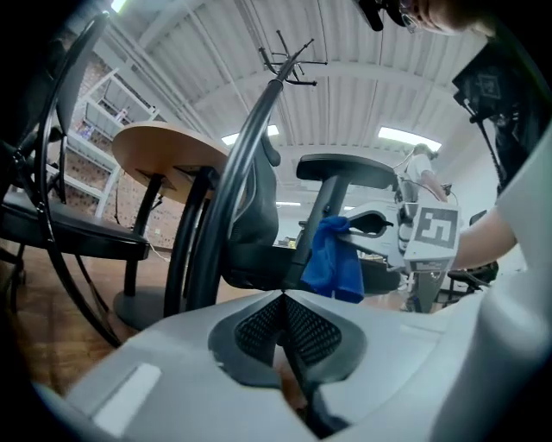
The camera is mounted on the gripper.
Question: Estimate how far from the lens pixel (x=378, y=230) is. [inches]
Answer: 8.2 inches

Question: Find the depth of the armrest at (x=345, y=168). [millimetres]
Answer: 273 millimetres

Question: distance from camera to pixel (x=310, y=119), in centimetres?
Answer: 202.5 centimetres

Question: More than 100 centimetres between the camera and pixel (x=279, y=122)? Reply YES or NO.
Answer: YES

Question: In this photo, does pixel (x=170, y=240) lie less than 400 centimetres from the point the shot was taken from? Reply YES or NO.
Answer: YES

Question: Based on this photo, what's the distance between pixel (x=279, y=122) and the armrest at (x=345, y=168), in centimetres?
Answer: 264.8 centimetres

